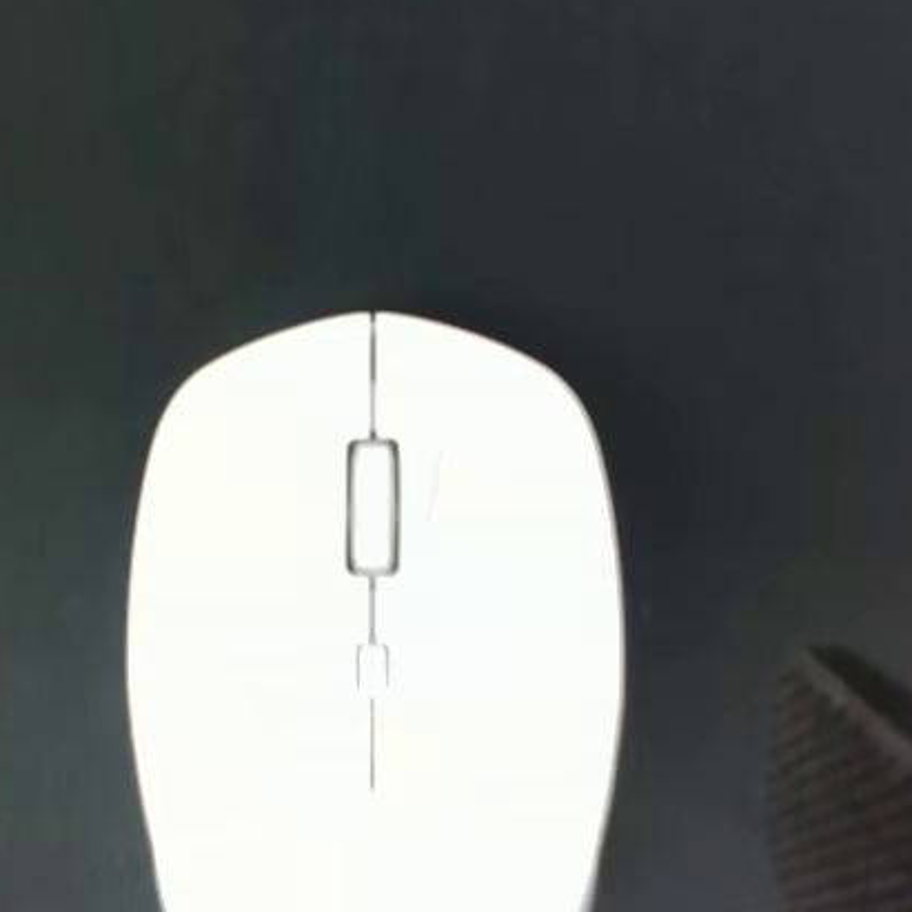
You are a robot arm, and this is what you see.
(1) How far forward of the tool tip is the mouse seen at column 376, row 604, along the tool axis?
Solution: 1.4 in
